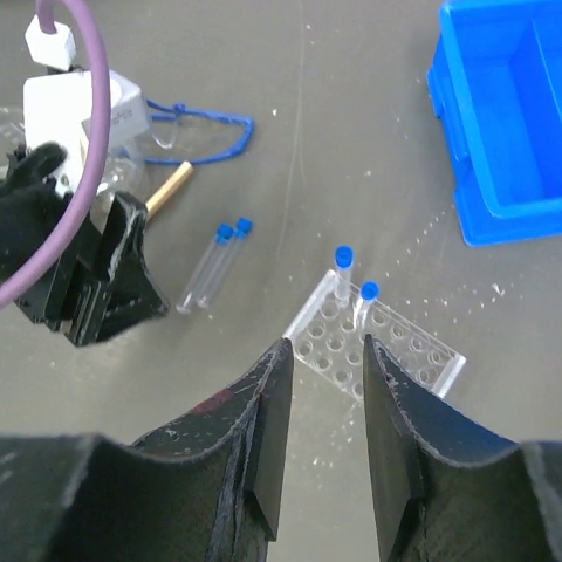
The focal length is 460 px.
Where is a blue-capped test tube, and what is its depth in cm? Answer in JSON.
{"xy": [213, 256], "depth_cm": 41.9}
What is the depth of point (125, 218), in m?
0.267
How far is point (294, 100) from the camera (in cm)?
45.9
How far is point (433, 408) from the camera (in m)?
0.090
